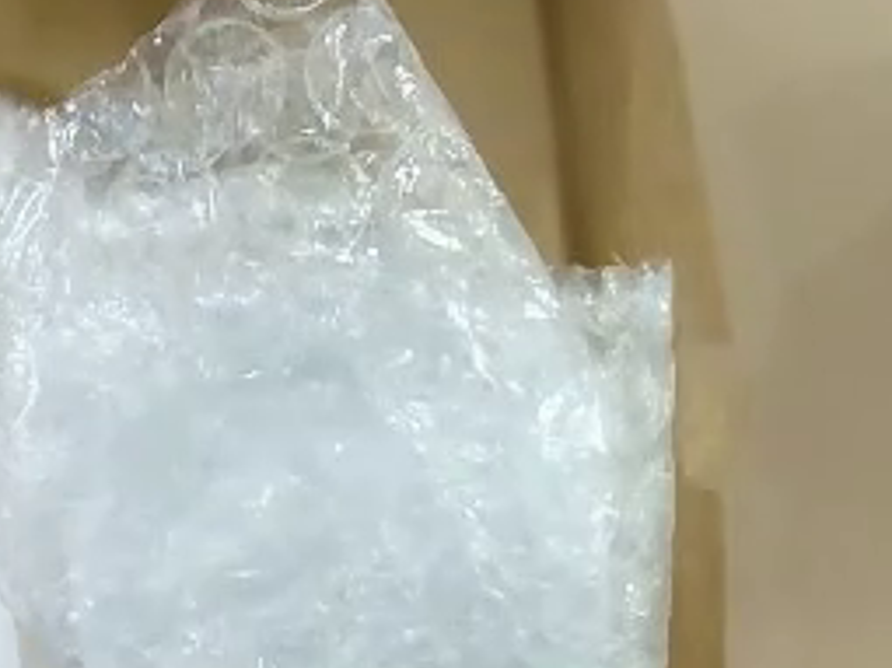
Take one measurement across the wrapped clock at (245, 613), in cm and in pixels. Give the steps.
Actual size ≈ 5.7 cm
Edges: (15, 613), (662, 613)
Size in the image = 662 - 15 = 647 px
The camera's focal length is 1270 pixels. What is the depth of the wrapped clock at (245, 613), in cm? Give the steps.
Depth = focal length * actual size / size in the image = 1270 * 5.7 / 647 = 11.2 cm
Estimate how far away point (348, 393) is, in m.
0.10
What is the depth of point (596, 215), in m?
0.29
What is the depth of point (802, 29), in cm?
30.8
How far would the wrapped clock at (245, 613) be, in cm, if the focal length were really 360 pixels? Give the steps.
Depth = focal length * actual size / size in the image = 360 * 5.7 / 647 = 3.2 cm
